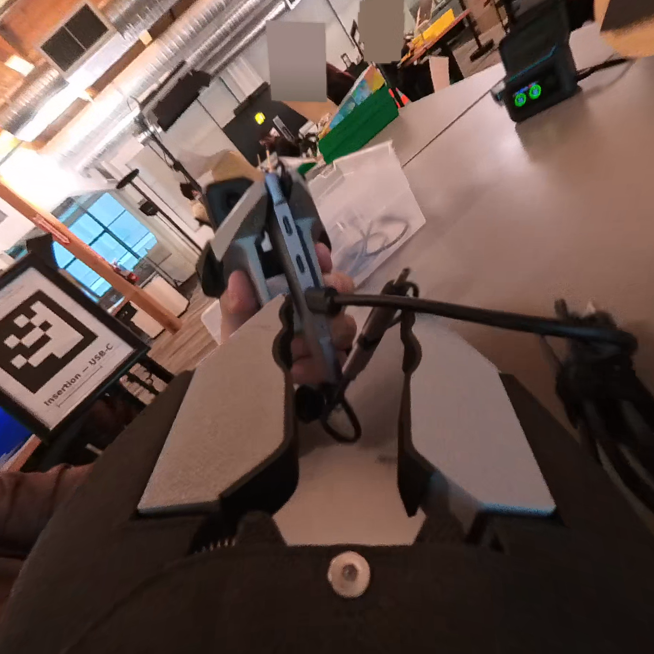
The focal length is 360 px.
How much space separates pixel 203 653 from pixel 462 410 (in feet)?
0.203

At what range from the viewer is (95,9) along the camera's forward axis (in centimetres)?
346.4

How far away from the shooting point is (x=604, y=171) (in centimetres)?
27.6

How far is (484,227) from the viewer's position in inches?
13.27

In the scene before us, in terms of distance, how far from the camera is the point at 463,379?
8.8 centimetres

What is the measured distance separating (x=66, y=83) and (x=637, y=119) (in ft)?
16.325

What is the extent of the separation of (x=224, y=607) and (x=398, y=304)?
97 mm

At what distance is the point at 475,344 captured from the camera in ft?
0.787

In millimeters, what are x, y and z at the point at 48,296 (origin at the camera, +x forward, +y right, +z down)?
(760, -557, -59)

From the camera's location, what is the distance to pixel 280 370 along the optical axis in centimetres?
9.3

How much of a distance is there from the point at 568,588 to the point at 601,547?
11 millimetres

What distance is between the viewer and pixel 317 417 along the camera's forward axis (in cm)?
24.4

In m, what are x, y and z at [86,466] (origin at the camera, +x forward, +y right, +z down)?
(0.401, -0.257, 0.152)

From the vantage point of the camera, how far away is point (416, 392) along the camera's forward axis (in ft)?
0.278

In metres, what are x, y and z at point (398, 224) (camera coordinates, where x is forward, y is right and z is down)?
(0.422, 0.088, -0.121)

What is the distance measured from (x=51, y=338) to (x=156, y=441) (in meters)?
0.840

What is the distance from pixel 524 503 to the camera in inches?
2.38
